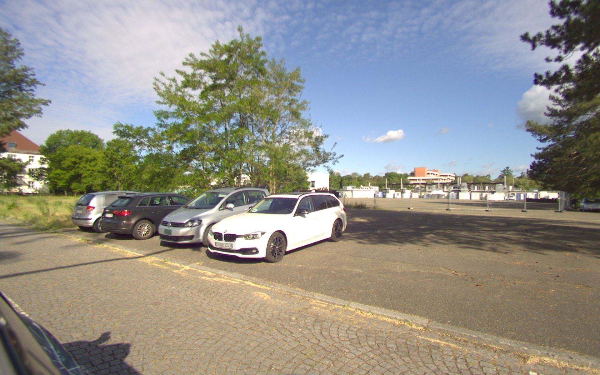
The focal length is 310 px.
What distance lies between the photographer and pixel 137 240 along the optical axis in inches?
383

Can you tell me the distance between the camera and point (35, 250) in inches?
311

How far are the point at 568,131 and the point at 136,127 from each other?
46505 mm

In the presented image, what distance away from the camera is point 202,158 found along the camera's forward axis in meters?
16.8

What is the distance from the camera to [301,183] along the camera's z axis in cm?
2255

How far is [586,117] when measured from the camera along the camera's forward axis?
38096 mm

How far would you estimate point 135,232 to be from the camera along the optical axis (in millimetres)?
9622

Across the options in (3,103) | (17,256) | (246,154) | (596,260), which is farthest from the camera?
(3,103)

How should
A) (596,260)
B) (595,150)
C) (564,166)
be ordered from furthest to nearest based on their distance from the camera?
1. (564,166)
2. (595,150)
3. (596,260)

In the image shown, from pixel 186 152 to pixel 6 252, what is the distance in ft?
33.7

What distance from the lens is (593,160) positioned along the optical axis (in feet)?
122

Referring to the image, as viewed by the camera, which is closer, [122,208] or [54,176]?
[122,208]

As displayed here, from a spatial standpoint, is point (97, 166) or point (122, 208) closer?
point (122, 208)

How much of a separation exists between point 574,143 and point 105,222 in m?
44.4

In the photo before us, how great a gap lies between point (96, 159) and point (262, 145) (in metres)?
63.2

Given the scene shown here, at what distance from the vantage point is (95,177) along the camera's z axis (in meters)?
60.8

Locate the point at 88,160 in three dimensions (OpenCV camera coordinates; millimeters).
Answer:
(-44493, -5378, 67145)

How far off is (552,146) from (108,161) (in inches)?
2743

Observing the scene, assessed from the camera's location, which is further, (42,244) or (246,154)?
(246,154)

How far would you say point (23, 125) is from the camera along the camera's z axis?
54.5 metres

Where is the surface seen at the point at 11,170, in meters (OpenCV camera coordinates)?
(-49.58, -2.74, 54.51)

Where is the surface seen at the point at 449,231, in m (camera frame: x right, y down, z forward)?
(5.32, 1.50, 10.79)

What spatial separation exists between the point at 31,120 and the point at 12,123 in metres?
2.77
